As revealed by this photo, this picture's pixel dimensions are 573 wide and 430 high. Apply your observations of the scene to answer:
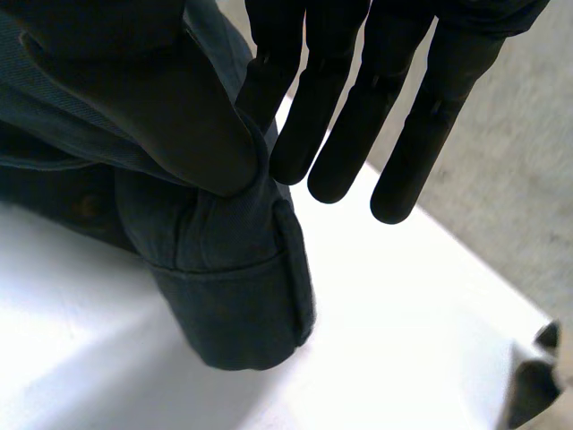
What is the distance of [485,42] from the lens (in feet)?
0.319

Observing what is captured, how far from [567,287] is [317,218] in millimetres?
476

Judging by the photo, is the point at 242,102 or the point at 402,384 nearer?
the point at 242,102

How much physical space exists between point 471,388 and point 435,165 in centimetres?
42.5

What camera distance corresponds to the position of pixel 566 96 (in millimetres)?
534

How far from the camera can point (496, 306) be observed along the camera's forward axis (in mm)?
509

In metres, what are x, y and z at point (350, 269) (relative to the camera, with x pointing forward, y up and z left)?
(0.375, -0.061, -0.071)

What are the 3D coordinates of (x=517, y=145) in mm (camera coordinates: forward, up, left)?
(579, 110, -387)

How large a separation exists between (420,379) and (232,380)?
178 mm

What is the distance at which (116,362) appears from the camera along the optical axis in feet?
0.623

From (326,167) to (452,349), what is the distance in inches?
12.63

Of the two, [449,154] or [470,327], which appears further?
[449,154]

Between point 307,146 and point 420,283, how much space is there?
0.359m

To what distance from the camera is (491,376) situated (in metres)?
0.362

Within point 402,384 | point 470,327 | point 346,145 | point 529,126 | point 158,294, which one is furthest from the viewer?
point 529,126

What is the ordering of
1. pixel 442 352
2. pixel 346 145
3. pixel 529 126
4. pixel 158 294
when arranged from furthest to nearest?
1. pixel 529 126
2. pixel 442 352
3. pixel 158 294
4. pixel 346 145

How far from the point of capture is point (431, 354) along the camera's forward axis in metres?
0.337

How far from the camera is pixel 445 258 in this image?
1.787ft

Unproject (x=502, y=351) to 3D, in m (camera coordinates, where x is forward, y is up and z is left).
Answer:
(0.415, -0.166, -0.260)

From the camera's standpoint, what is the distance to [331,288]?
0.334 metres

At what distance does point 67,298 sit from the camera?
0.202 m

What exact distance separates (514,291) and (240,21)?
0.795 meters
